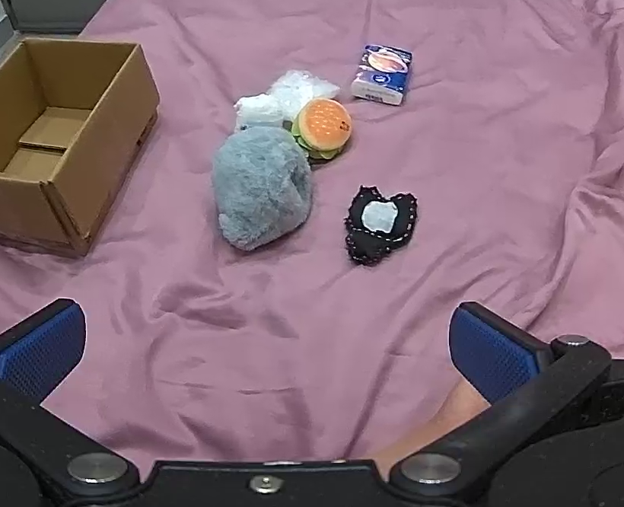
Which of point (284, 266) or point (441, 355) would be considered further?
point (284, 266)

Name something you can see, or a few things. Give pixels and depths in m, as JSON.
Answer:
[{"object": "pink bed sheet", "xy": [479, 161], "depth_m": 0.472}, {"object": "burger plush", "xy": [324, 128], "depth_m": 0.479}, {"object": "black frilly pouch", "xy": [381, 225], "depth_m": 0.428}, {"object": "tissue pack", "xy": [383, 74], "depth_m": 0.536}, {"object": "white crumpled bag", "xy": [284, 100], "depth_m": 0.523}, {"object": "grey-blue plush", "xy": [262, 191], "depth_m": 0.412}]

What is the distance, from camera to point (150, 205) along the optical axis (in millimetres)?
490

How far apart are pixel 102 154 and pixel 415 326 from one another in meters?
0.292

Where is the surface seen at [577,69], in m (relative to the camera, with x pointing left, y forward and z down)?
(-0.287, 0.537, -0.184)

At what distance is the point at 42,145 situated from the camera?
0.541 m

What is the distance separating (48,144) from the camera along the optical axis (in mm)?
542

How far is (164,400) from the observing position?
0.391 meters

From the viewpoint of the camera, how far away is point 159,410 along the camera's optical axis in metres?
0.386

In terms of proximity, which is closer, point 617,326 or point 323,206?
point 617,326

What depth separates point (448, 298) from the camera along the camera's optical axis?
1.310 ft

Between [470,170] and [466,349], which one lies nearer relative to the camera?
[466,349]

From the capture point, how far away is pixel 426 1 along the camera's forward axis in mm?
627

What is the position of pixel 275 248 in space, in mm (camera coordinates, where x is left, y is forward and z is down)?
(28, 447, -4)

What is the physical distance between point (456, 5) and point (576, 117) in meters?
0.219

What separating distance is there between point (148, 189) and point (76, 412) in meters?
0.217

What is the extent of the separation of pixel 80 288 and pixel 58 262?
0.044 metres

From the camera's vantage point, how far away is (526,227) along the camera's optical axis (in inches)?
16.82
